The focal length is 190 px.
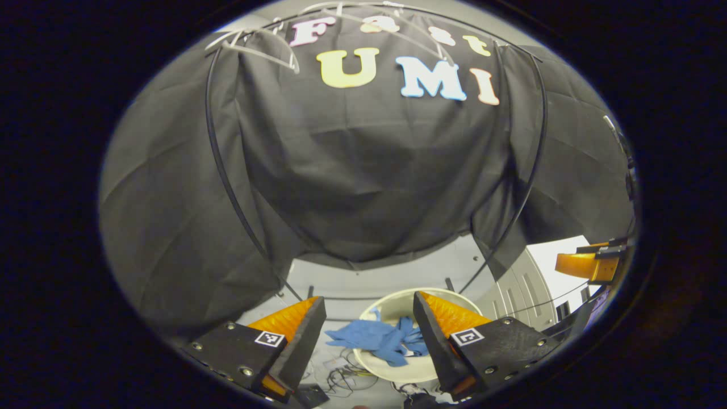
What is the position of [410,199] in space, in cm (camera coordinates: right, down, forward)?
(24.7, -4.3, 91.8)

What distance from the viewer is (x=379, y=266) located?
1.040 meters

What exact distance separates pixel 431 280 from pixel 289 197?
981 millimetres

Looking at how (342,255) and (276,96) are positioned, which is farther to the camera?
(342,255)

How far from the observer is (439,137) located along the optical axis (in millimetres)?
742

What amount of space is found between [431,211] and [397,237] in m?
0.260

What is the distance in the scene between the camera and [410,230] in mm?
1010

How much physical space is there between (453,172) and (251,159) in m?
1.037

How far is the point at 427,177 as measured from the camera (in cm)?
85.9

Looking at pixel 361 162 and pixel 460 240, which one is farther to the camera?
pixel 460 240

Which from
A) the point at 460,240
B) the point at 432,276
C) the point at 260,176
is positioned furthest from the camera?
the point at 460,240

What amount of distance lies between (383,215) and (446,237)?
49.5 cm

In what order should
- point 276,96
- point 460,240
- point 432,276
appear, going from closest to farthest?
point 276,96
point 432,276
point 460,240

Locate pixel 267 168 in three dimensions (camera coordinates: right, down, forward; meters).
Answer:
(-0.477, -0.214, 0.792)

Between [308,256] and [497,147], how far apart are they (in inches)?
53.37

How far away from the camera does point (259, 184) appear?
2.720ft

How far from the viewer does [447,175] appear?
85.4cm

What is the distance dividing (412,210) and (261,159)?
0.838 m

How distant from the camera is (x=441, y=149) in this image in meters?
0.775

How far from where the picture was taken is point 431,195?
0.913m

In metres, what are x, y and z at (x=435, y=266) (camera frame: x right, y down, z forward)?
(0.463, 0.432, 1.045)

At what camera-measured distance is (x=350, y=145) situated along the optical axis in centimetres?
76.9

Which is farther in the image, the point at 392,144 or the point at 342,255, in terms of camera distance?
the point at 342,255
